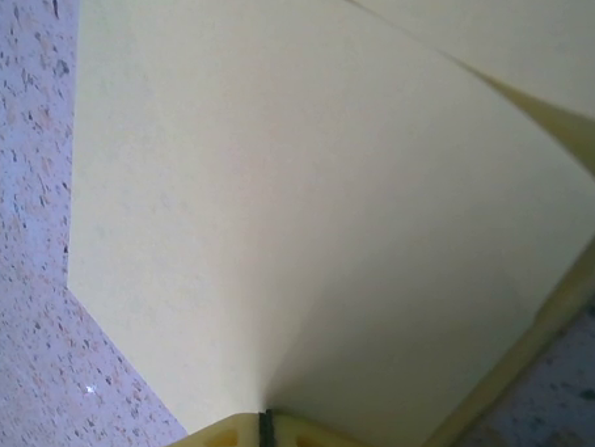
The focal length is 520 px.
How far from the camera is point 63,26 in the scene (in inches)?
4.16

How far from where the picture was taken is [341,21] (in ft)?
0.205

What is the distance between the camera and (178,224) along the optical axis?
0.096 meters

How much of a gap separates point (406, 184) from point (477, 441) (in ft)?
0.111

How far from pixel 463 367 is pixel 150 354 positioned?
7.8 cm

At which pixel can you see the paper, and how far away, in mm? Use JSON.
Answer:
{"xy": [340, 220], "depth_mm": 70}

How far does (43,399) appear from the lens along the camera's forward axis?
0.183 meters

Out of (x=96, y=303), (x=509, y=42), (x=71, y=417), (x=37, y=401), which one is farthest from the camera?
(x=37, y=401)

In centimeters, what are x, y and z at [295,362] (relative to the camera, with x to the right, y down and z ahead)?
(0.0, 2.3, 8.3)

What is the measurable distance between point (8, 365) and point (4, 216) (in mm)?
81

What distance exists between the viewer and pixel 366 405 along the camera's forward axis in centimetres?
7.5

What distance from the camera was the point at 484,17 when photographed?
5.3 centimetres

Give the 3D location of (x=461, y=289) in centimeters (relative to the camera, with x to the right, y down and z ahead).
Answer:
(1.9, 0.8, 6.1)

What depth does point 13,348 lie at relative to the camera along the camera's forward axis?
0.628 feet

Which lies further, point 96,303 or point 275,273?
point 96,303

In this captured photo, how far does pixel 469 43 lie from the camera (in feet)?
0.178

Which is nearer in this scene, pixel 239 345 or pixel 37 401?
pixel 239 345
